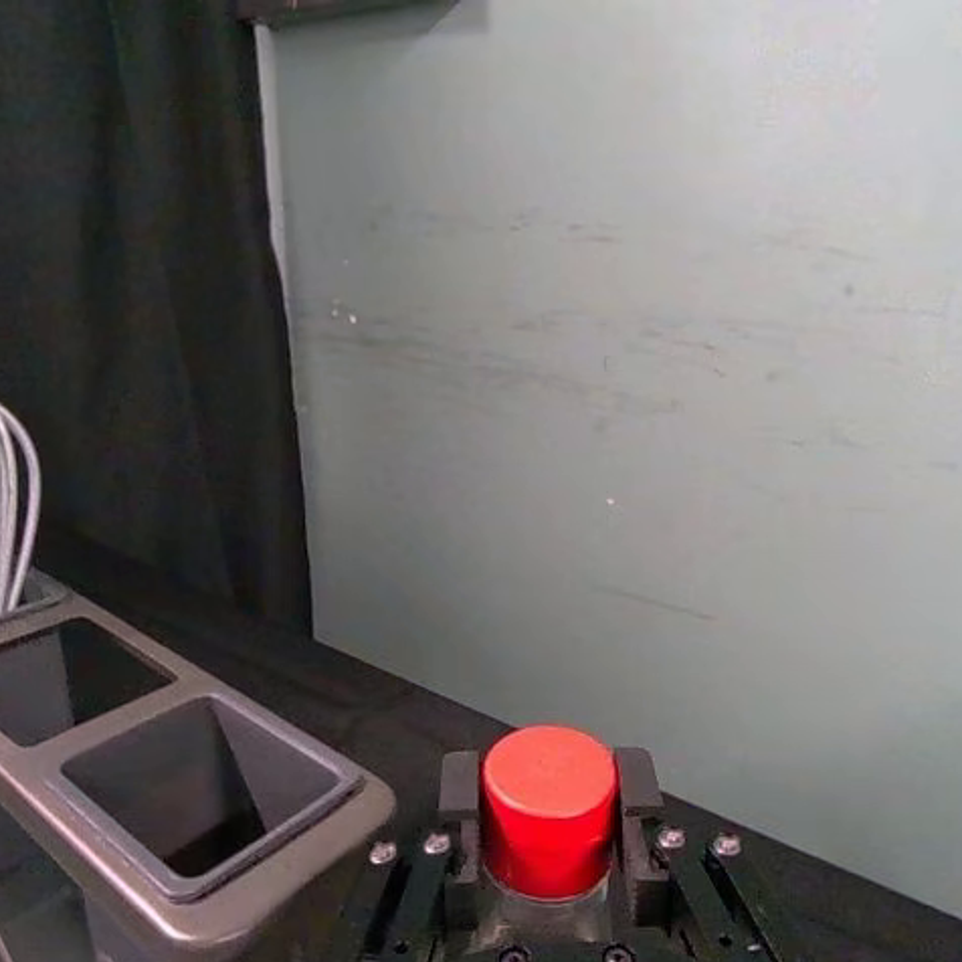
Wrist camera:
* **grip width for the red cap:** 0.023 m
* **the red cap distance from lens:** 0.147 m
